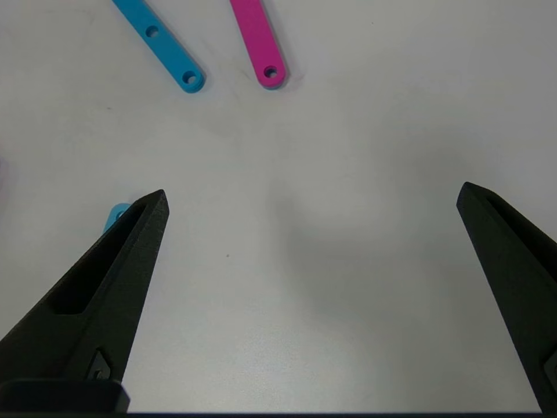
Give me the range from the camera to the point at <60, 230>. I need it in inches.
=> 10.2
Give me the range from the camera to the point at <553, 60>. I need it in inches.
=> 9.4
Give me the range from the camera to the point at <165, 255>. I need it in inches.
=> 9.7
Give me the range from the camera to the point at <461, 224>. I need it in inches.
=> 8.8
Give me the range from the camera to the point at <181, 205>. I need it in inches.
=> 9.9
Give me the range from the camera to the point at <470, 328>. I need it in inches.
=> 8.3
